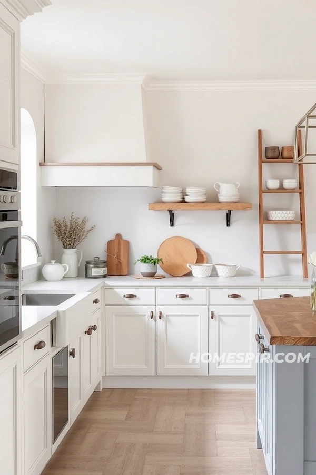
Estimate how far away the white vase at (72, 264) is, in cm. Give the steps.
Endpoints: (71, 249), (71, 277)
True size ≈ 24.8 cm
Size in the image = 277 − 249 = 28 px
Focal length ≈ 530 px
Depth = focal length × true size ÷ size in the image = 530 × 24.8 ÷ 28 = 469.4 cm
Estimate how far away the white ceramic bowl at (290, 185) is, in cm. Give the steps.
Endpoints: (282, 184), (297, 184)
True size ≈ 13.0 cm
Size in the image = 297 − 282 = 15 px
Depth = focal length × true size ÷ size in the image = 530 × 13.0 ÷ 15 = 459.3 cm
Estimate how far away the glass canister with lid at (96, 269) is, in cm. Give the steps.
Endpoints: (84, 267), (107, 267)
True size ≈ 19.4 cm
Size in the image = 107 − 84 = 23 px
Depth = focal length × true size ÷ size in the image = 530 × 19.4 ÷ 23 = 447.0 cm
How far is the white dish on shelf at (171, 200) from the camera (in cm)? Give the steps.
Endpoints: (161, 201), (182, 200)
True size ≈ 17.9 cm
Size in the image = √((182 − 161)² + (201 − 200)²) = 21 px
Depth = focal length × true size ÷ size in the image = 530 × 17.9 ÷ 21 = 451.8 cm
